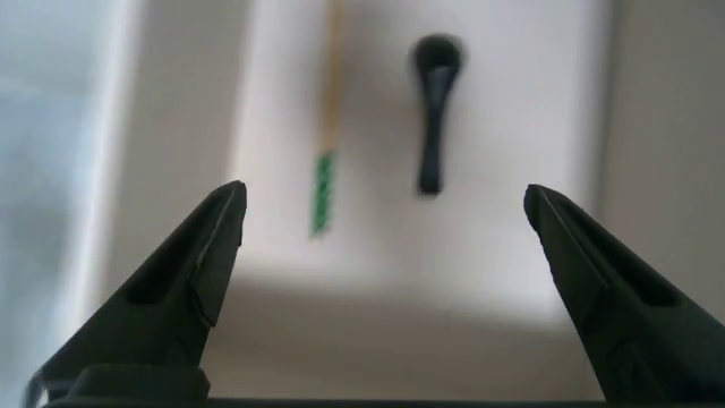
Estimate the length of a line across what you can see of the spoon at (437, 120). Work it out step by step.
Real size ~ 13.6 cm
Opposite edges: (437, 34), (437, 193)
Size in pixels = 193 - 34 = 159 px
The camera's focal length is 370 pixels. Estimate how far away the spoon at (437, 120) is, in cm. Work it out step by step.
Distance from the camera = focal length * real size / size in pixels = 370 * 13.6 / 159 = 31.6 cm
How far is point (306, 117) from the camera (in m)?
0.338
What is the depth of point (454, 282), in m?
0.318
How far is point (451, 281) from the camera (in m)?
0.319
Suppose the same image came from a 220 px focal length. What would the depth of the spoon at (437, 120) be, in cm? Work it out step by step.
Distance from the camera = focal length * real size / size in pixels = 220 * 13.6 / 159 = 18.8 cm
